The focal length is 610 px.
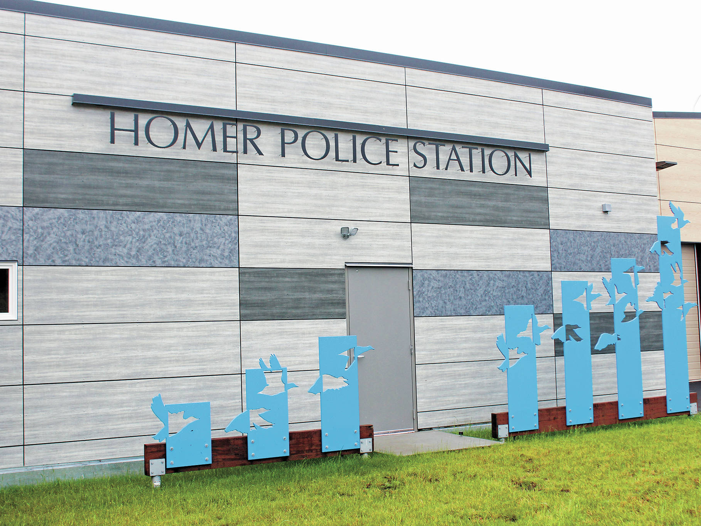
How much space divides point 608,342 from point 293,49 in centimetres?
583

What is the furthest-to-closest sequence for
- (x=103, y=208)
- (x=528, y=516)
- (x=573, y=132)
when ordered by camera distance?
(x=573, y=132) > (x=103, y=208) > (x=528, y=516)

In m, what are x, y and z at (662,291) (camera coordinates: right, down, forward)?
(4.50, 0.41, 8.85)

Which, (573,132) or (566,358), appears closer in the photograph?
(566,358)

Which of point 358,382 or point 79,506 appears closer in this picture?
point 79,506

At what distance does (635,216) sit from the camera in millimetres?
10493

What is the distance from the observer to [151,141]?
7488 millimetres

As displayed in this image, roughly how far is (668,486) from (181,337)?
5.34m

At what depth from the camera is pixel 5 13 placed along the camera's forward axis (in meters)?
6.97

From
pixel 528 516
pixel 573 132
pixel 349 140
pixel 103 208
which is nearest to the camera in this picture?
pixel 528 516

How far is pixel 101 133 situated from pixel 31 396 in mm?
3088

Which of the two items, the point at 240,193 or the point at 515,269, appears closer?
the point at 240,193

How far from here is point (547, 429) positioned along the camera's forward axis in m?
7.89

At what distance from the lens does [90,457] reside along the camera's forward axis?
6.86 m

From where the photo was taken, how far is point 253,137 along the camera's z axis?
800 centimetres

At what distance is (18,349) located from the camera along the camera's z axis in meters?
6.70

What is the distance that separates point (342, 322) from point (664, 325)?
184 inches

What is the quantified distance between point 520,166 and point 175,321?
18.8ft

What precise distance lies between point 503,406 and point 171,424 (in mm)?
4766

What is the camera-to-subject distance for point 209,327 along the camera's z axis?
24.7 feet

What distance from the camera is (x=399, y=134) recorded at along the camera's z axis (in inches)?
346

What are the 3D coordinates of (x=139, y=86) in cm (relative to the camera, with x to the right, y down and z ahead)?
(-258, -216, 750)

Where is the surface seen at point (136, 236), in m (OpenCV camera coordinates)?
(-2.55, -0.31, 7.30)
